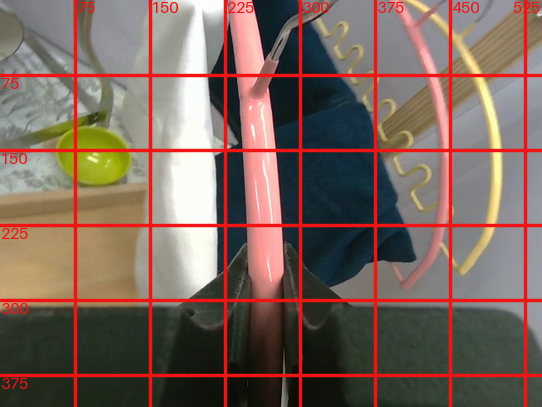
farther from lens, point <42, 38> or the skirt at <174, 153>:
point <42, 38>
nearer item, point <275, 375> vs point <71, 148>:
point <275, 375>
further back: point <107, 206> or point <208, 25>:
point <107, 206>
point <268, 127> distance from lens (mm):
116
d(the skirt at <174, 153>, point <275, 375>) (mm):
155
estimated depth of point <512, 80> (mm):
501
